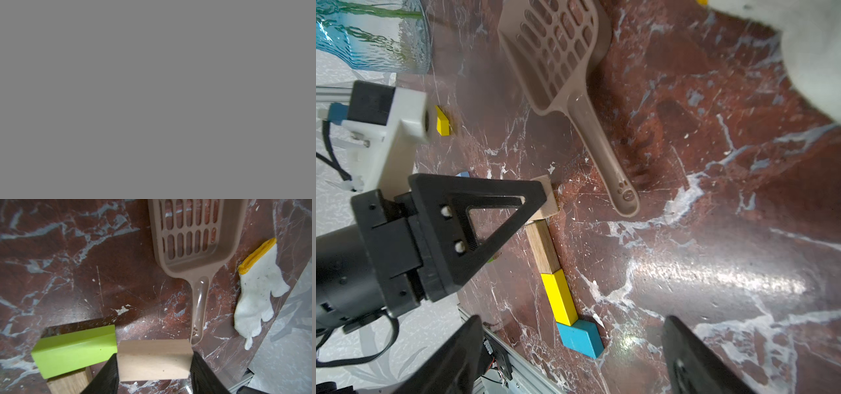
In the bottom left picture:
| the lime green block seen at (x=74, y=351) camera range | 9.3 cm |
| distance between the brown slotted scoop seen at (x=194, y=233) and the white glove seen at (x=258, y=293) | 16.6 cm |
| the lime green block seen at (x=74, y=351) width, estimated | 3.3 cm |
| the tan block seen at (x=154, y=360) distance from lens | 8.4 cm |
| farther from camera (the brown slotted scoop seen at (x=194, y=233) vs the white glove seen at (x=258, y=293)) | The white glove |
